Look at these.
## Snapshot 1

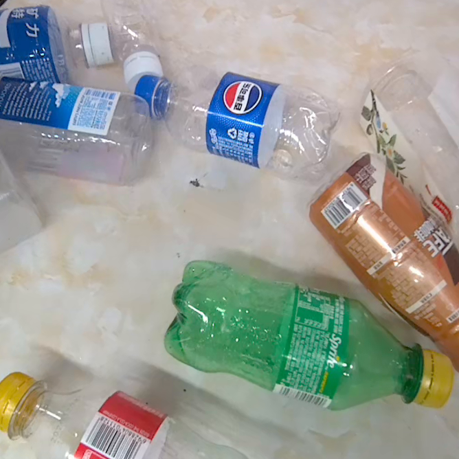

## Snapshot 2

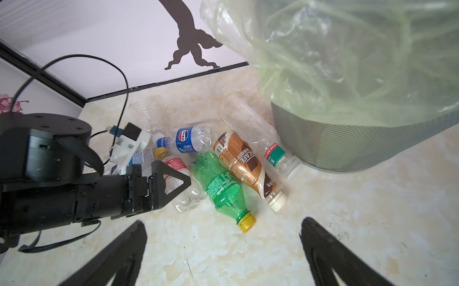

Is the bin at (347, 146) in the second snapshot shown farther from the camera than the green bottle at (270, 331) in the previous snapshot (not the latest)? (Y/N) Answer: N.
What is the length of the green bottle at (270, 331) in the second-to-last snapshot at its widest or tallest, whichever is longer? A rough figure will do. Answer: 6 inches.
